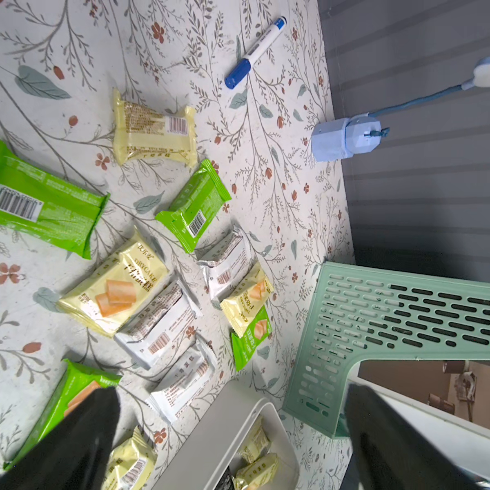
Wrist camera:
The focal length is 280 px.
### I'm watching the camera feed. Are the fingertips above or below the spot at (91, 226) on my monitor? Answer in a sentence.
The fingertips appear below the spot at (91, 226) in the photo.

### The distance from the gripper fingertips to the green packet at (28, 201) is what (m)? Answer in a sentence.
From the end effector fingertips to the green packet at (28, 201) it is 0.179 m.

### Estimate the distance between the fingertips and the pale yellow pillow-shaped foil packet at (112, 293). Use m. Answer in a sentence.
The gap between the jaw tips and the pale yellow pillow-shaped foil packet at (112, 293) is about 0.162 m.

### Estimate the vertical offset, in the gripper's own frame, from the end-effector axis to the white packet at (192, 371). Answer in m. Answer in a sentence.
The TCP, moving up or down in the gripper frame to center on the white packet at (192, 371), needs to go 0.159 m down.

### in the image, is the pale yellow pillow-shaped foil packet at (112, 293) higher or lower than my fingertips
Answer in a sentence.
In the image, the pale yellow pillow-shaped foil packet at (112, 293) appears higher than the fingertips.

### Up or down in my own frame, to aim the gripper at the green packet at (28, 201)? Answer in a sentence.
To aim directly at the green packet at (28, 201), the end effector must shift, in its own frame, up.

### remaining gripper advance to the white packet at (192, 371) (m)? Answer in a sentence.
Along the tool axis, the white packet at (192, 371) sits beyond the tool tip by 0.143 m.

